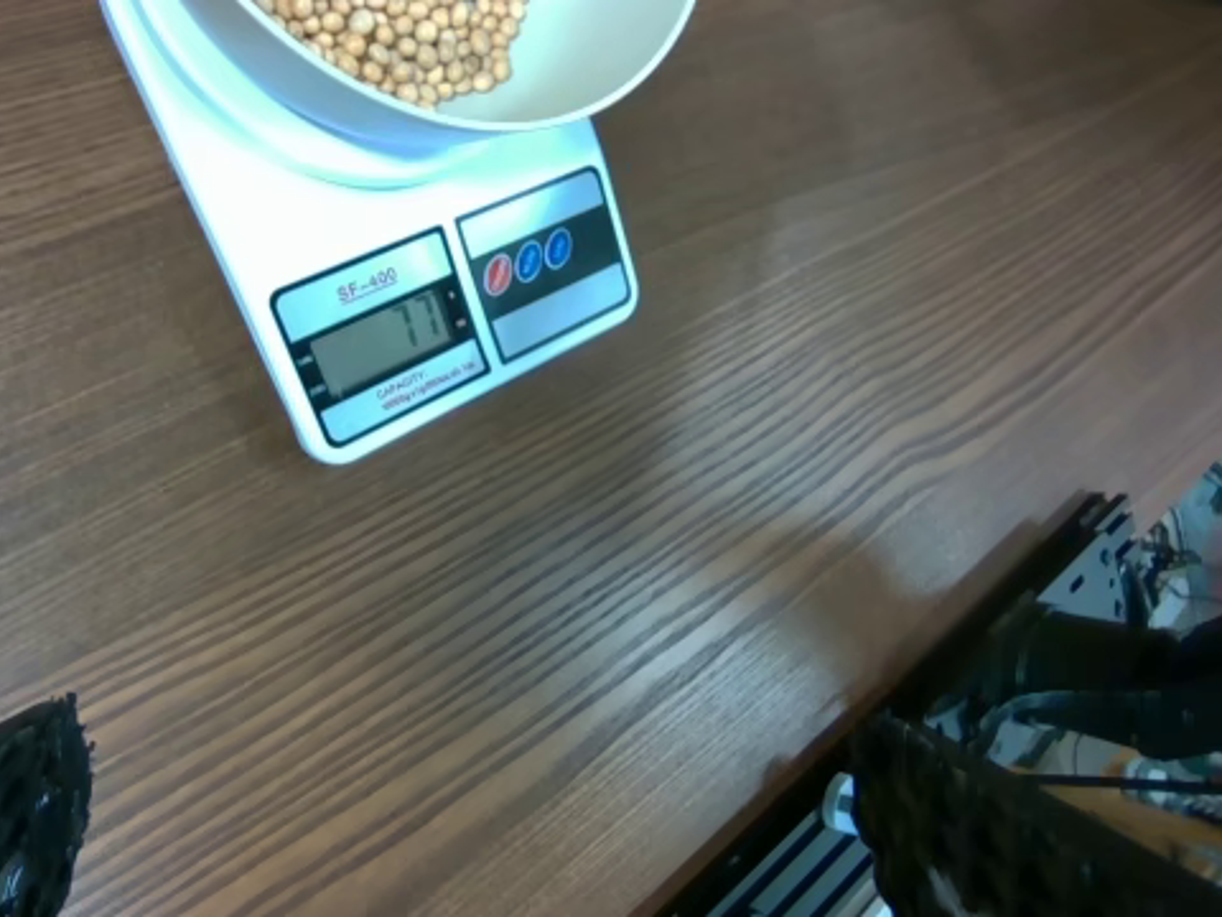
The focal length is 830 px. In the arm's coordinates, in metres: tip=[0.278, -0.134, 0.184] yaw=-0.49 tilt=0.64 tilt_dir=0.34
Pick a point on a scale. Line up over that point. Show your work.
Scale: at (428, 268)
Spot straight below the gripper: (217, 562)
Offset right in the picture ≈ 0.067 m
Offset up in the picture ≈ 0.100 m
Picture right, in the arm's axes = (cos(yaw), sin(yaw)) = (cos(-0.49), sin(-0.49)) = (0.882, -0.471)
Picture up, in the arm's axes = (-sin(yaw), cos(yaw)) = (0.471, 0.882)
Move = offset right * picture right + offset up * picture up = 0.067 * (0.882, -0.471) + 0.100 * (0.471, 0.882) = (0.106, 0.057) m
Target = tip + move = (0.278, -0.134) + (0.106, 0.057) = (0.384, -0.077) m
Distance to move = sqrt(0.106^2 + 0.057^2) = 0.120 m
Lined up to begin with (within 0.02 m)? 0.120 >= 0.02, so no
